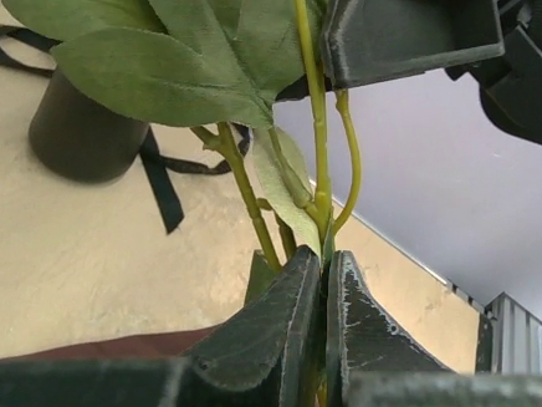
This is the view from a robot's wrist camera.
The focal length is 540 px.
Relative to the camera, is the surface at 126,177 nearer than the surface at 24,253? Answer: no
Estimate, in the real 3D scene, the distance from the surface at 470,366 to the surface at 525,322. (in cm) Answer: Straight line: 16.4 cm.
Distance between the surface at 24,253 and the surface at 126,177 please
(in cm) Answer: approx 13.3 cm
How far is the surface at 381,171 from where the picture was taken (cm)? Answer: That's 73.5 cm.
